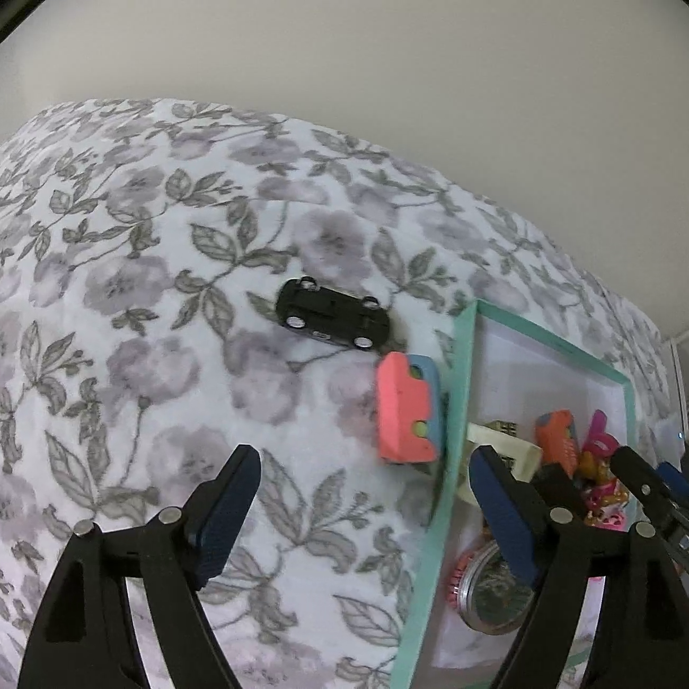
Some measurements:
Q1. Starting from the middle of the photo, should the arm slide left or right to touch the flowered bed cover @ (118, 254)?
A1. Left

Q2. To centre the flowered bed cover @ (118, 254) by extending the frame, which side should I extend, left or right?
A2. Left

